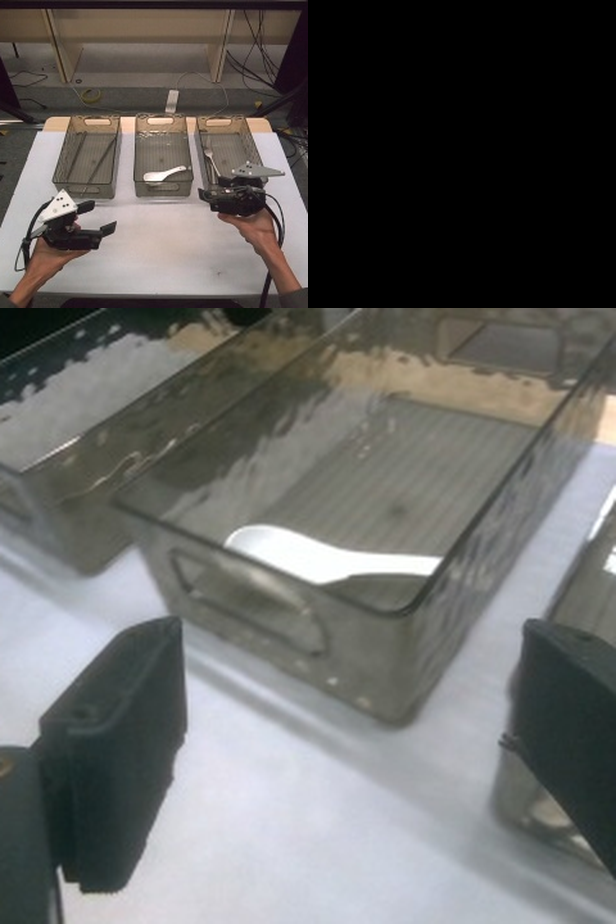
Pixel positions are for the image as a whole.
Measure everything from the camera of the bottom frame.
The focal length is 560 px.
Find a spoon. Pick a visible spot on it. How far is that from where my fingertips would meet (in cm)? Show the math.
Where the fingertips would meet: pixel (343, 649), depth ≈ 11.2 cm
Spoon: pixel (322, 558), depth ≈ 29.4 cm
Ahead = object depth − fingertip depth = 29.4 − 11.2 = 18.2 cm
Right of the fingertips ≈ 0.3 cm
Down from the fingertips ≈ -3.7 cm
Straight-line distance = √(ahead² + right² + down²) = √(18.2² + 0.3² + (-3.7)²) = 18.6 cm
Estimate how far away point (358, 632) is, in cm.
20.2
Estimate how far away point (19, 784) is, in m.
0.061
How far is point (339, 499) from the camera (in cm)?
34.7
